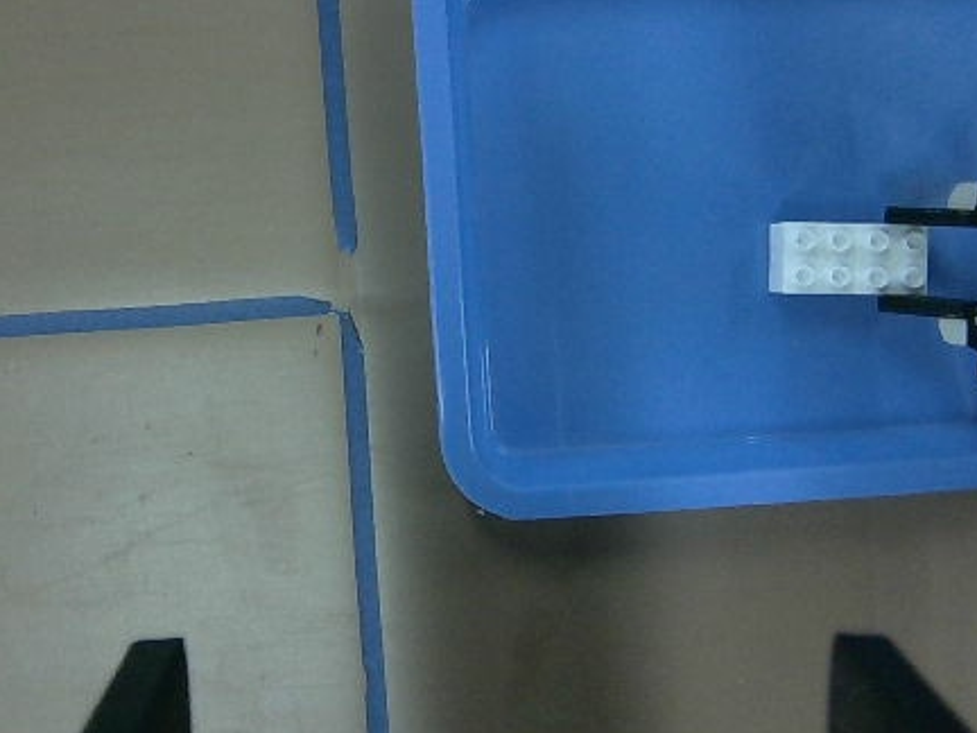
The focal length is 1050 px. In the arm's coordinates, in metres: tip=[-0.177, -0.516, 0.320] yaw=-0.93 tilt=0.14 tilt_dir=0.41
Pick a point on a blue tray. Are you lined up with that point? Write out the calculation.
Blue tray: at (656, 80)
Spot straight below the gripper: (446, 422)
Offset right in the picture ≈ 0.103 m
Offset up in the picture ≈ 0.154 m
Picture right, in the arm's axes = (cos(yaw), sin(yaw)) = (cos(-0.93), sin(-0.93)) = (0.598, -0.802)
Picture up, in the arm's axes = (-sin(yaw), cos(yaw)) = (0.802, 0.598)
Move = offset right × picture right + offset up × picture up = 0.103 × (0.598, -0.802) + 0.154 × (0.802, 0.598) = (0.185, 0.009) m
New position = tip + move = (-0.177, -0.516) + (0.185, 0.009) = (0.008, -0.507) m
Distance to move = √(0.185² + 0.009²) = 0.185 m
Lined up (within 0.02 m)? 0.185 ≥ 0.02, so no
